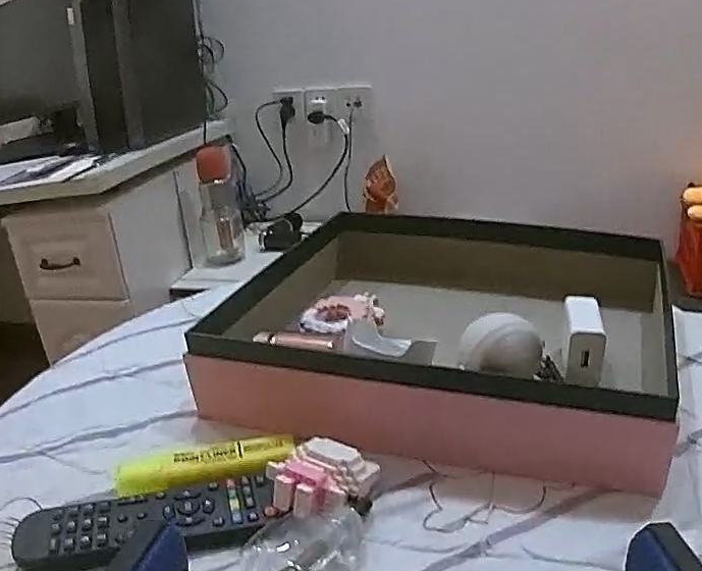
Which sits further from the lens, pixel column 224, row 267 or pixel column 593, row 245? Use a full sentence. Of pixel column 593, row 245 and pixel column 224, row 267, the more distant from the viewpoint is pixel column 224, row 267.
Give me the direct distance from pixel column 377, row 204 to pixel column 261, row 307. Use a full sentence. The distance from pixel column 377, row 204 to pixel column 261, row 307 is 1.01 m.
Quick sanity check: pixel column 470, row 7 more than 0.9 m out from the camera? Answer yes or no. yes
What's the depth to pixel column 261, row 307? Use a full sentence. From the lens, pixel column 261, row 307 is about 0.45 m away.
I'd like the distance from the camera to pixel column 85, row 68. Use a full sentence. The distance between the lens and pixel column 85, row 68 is 1.23 m.
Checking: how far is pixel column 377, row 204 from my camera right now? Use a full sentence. Measured from the camera, pixel column 377, row 204 is 1.42 m away.
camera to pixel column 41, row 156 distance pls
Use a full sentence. From the viewpoint of this photo, pixel column 41, row 156 is 1.45 m away.
